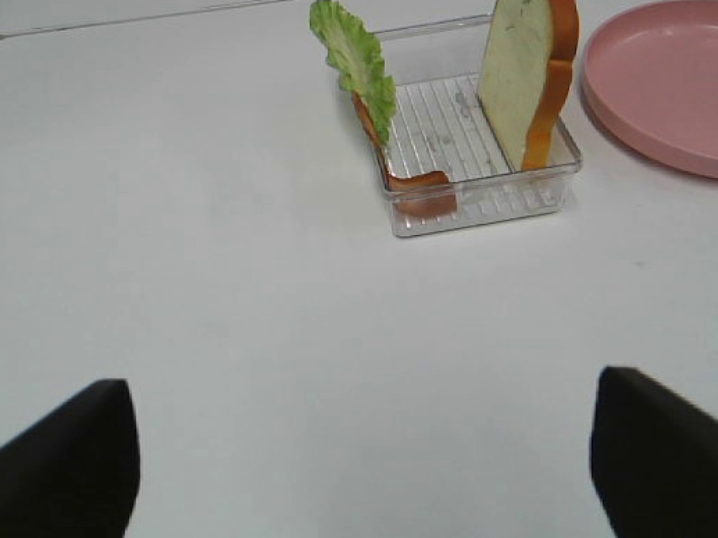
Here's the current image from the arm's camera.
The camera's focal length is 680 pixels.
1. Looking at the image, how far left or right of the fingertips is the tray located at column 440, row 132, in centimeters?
7cm right.
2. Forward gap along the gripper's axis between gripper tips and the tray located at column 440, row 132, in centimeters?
~44cm.
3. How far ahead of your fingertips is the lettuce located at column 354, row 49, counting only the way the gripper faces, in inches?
~17in.
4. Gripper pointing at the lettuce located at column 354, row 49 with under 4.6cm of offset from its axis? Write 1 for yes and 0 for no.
1
